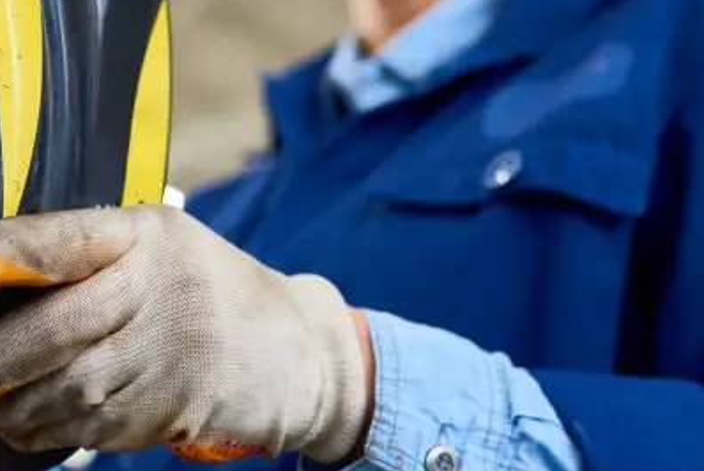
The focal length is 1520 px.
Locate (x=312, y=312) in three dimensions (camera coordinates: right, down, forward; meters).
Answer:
(-0.02, 0.03, 0.63)

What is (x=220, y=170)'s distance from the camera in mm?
6038

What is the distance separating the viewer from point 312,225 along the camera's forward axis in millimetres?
915

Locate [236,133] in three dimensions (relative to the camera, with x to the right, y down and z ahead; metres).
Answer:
(-0.43, -0.38, 5.61)

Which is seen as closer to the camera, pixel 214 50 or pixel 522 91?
pixel 522 91

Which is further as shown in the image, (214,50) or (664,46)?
(214,50)

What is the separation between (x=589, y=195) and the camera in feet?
2.62

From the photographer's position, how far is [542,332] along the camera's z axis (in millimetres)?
798

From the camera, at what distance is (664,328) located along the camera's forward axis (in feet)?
2.62

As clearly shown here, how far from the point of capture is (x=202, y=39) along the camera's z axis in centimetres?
557

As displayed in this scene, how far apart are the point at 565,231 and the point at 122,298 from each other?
0.32m

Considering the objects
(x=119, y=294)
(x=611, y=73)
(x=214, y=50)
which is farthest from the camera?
(x=214, y=50)

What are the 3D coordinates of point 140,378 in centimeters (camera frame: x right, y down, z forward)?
(-8, 5, 56)

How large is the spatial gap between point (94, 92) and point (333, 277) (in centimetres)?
27

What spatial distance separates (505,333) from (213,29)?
189 inches

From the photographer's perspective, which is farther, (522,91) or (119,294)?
(522,91)

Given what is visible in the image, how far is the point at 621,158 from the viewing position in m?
0.81

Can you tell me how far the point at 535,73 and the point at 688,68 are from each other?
90 millimetres

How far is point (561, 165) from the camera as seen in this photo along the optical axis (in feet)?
2.64

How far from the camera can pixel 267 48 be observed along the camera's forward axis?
222 inches

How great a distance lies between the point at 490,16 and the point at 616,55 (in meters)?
0.18

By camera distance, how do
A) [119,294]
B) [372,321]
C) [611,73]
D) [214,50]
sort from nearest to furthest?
1. [119,294]
2. [372,321]
3. [611,73]
4. [214,50]

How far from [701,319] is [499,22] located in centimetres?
27
